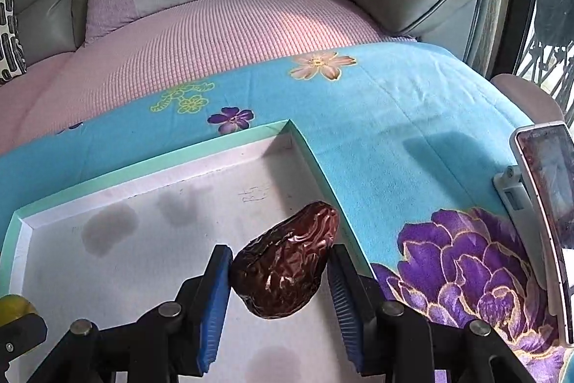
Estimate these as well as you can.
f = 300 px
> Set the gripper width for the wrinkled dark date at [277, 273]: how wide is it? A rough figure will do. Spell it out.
Thirty-one millimetres.
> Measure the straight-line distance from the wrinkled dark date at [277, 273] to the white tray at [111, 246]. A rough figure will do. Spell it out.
One hundred seventy-eight millimetres.
